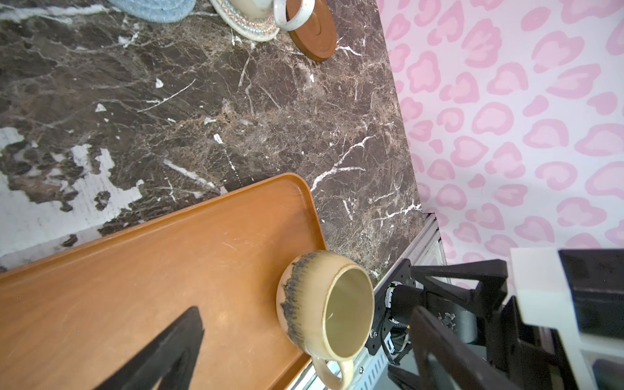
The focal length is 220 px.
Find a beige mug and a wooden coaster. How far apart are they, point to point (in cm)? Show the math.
Beige mug: pixel (326, 297), depth: about 19.8 cm
Wooden coaster: pixel (315, 37), depth: about 34.5 cm
Offset across the image: about 32.0 cm
Depth offset = 34.5 - 19.8 = 14.7 cm
Straight-line distance = sqrt(offset across the image^2 + depth offset^2) = sqrt(32.0^2 + 14.7^2) = 35.2 cm
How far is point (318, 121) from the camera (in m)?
0.35
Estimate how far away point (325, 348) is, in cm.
19.5
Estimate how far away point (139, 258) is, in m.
0.18
